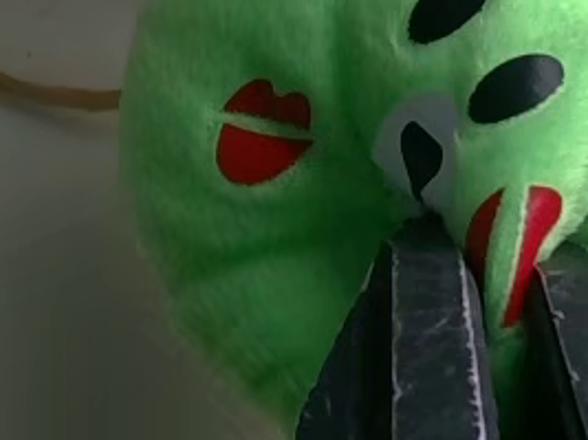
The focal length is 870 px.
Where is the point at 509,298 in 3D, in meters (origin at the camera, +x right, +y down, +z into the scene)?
(0.020, 0.007, 0.079)

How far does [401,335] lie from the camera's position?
0.229 ft

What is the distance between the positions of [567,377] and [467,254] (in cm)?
1.8

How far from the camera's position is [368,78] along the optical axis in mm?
93

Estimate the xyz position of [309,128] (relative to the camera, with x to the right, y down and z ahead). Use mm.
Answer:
(2, -10, 99)

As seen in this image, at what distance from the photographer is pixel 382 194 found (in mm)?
97

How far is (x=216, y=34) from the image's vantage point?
0.103 metres

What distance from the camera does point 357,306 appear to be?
77 mm

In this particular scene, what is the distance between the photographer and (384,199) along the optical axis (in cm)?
9.7

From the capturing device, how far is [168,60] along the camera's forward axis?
107 mm

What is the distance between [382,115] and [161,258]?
1.36 inches

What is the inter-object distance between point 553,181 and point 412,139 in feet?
0.052

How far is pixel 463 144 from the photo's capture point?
0.274 ft

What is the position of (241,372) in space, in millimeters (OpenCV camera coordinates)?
(-6, 18, 104)

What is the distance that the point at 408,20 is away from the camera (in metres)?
0.091
